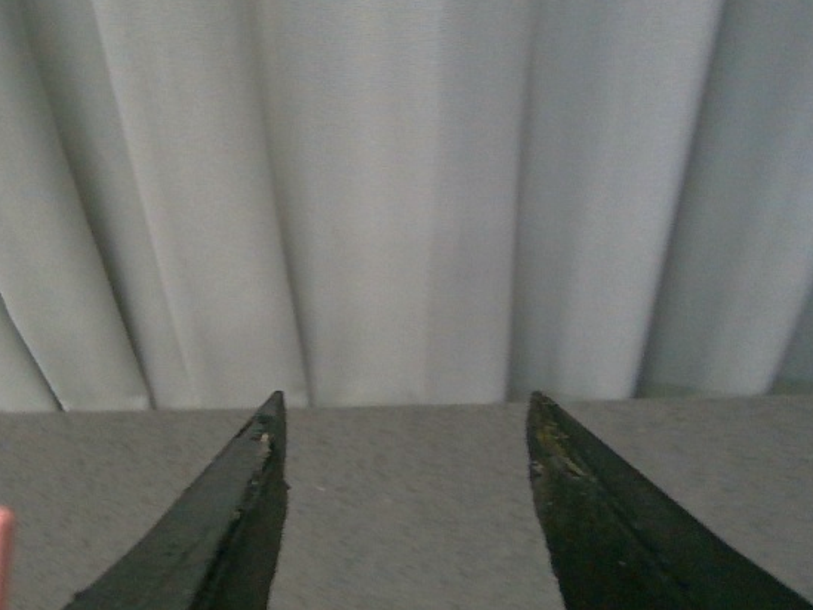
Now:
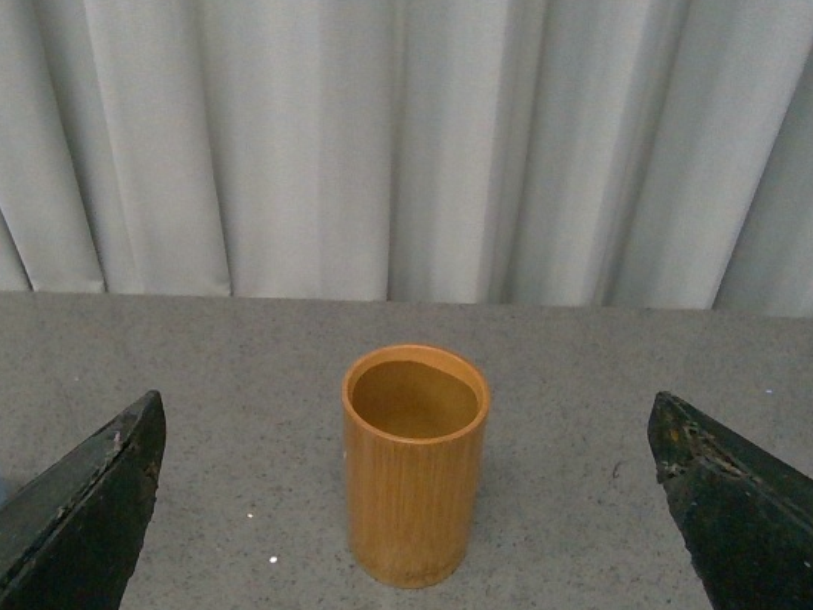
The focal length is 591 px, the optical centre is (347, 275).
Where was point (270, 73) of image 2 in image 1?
[359, 133]
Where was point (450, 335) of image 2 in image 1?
hidden
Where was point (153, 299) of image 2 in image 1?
[213, 416]
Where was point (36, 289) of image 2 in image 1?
[66, 409]
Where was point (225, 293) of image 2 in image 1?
[303, 403]
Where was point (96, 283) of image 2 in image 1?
[141, 399]
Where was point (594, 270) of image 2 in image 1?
[778, 348]
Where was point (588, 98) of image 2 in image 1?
[788, 135]
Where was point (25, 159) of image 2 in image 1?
[42, 265]
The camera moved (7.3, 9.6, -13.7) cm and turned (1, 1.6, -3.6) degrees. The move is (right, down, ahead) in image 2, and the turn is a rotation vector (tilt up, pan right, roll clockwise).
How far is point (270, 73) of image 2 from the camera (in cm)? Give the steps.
Same point in image 1: (359, 133)
Lens distortion: small
With the camera's turn undone = (359, 133) rotated by (-1, -1.6, 3.6) degrees = (351, 144)
Parallax in x = 351 - 270 = 81 px
Pixels from centre = 351 - 347 = 4 px
Depth = (focal length × move right - pixels from centre × move ahead) / parallax = (591 × 7.3 - 4 × (-13.7)) / 81 = (4314.3 - (-54.8)) / 81 = 4369.1 / 81 = 53.9 cm
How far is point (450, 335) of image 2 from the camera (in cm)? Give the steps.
Same point in image 1: hidden, so can't triangulate
Estimated depth ≈ 58.8 cm
